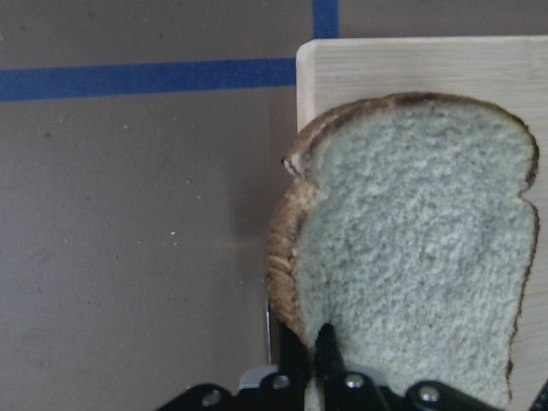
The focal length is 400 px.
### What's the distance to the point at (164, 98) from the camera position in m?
0.144

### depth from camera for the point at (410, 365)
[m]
0.162

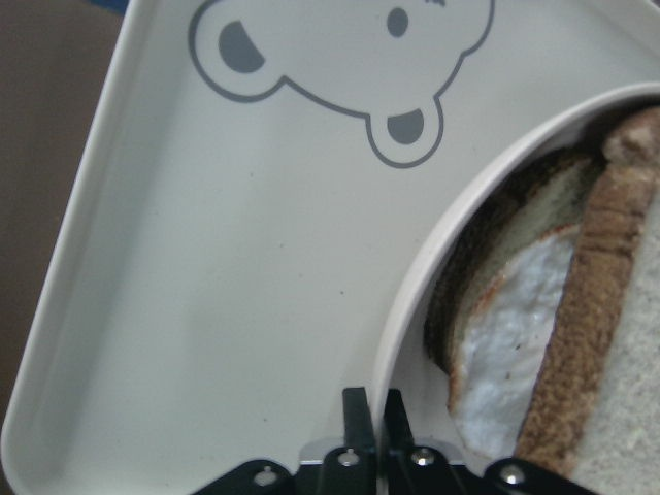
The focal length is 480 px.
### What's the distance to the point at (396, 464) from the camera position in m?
0.113

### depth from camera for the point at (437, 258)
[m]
0.152

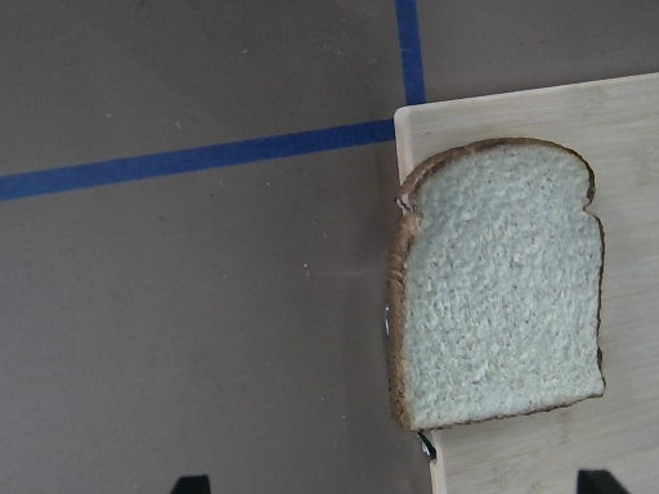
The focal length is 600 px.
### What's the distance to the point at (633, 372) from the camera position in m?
0.319

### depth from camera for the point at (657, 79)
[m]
0.293

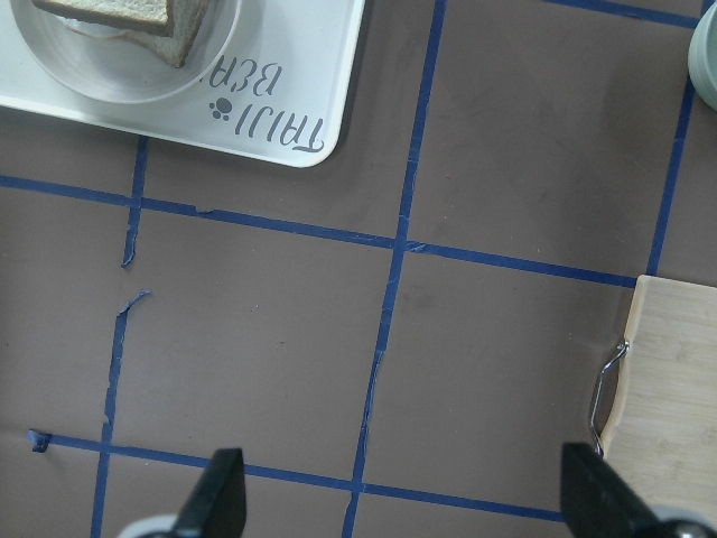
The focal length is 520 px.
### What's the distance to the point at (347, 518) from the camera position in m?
0.514

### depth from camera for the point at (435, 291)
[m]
0.491

